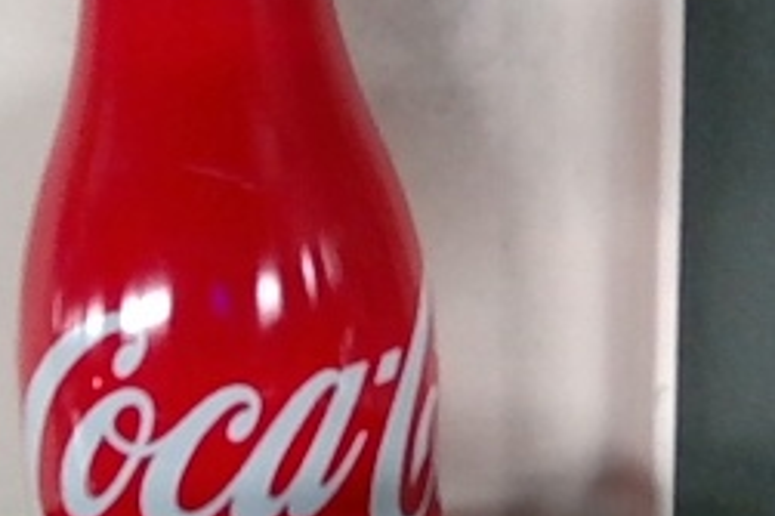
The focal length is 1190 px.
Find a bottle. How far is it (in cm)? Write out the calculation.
Location: (230, 372)
Edges: (26, 283), (421, 268)
Apparent size = √((421 − 26)² + (283 − 268)²) = 395 px
Physical size ≈ 4.5 cm
Depth = focal length × physical size / apparent size = 1190 × 4.5 / 395 = 13.6 cm
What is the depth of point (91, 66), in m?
0.134
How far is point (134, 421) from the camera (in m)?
0.127
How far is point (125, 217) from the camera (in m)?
0.128
